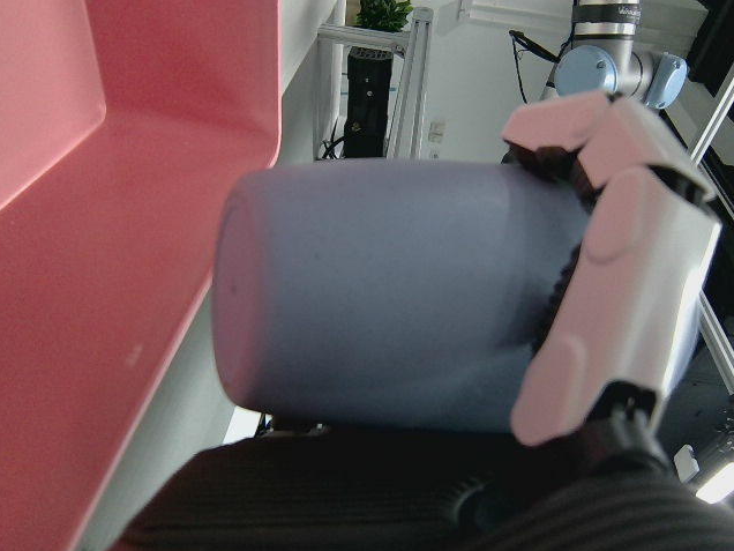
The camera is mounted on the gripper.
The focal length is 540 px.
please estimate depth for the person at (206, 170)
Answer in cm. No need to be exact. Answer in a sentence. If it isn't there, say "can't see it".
can't see it
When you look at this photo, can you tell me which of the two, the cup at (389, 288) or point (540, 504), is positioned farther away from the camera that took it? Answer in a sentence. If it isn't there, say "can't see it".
I'd go with the cup at (389, 288).
